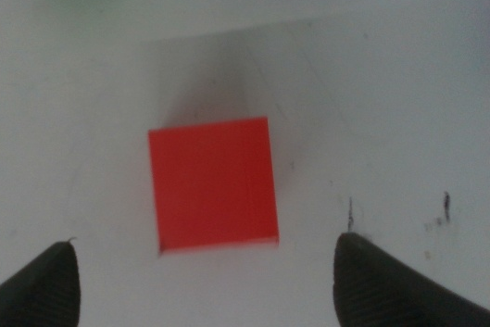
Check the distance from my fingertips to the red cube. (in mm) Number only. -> 66
